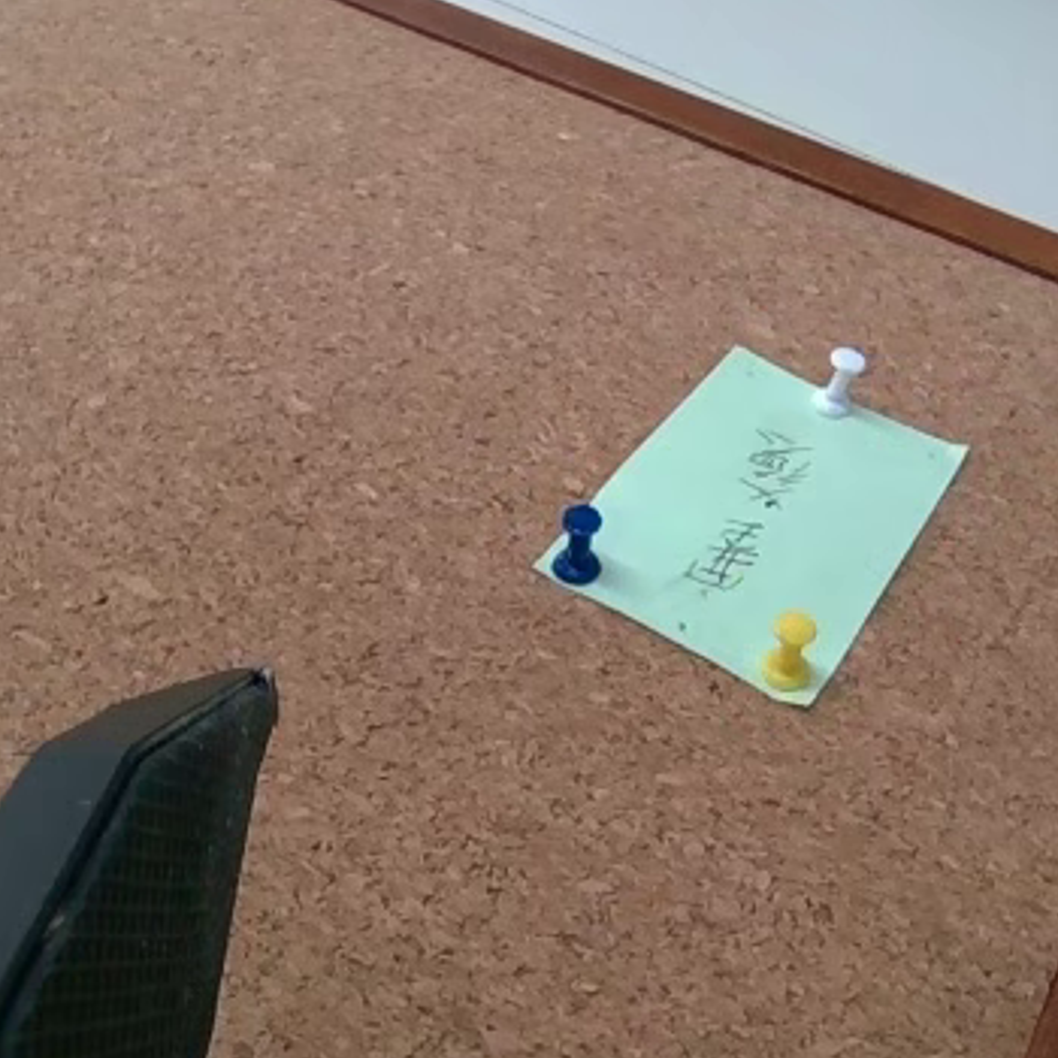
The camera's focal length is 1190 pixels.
After releasing the blue pushpin at (578, 563), which way in the camera image should the wrist move to get to the green note, left or right?
Answer: right
If the green note and the blue pushpin at (578, 563) are sorted by x with reverse=False, which ends up last, the blue pushpin at (578, 563) or the green note?
Answer: the green note
Suppose a haze effect is added that grows stronger toward the top of the picture; which of the green note or the yellow pushpin at (787, 669) looks hazier?
Answer: the green note
To slide the yellow pushpin at (787, 669) toward the centre of the photo, which side of it should you push on, right or left?
Answer: right
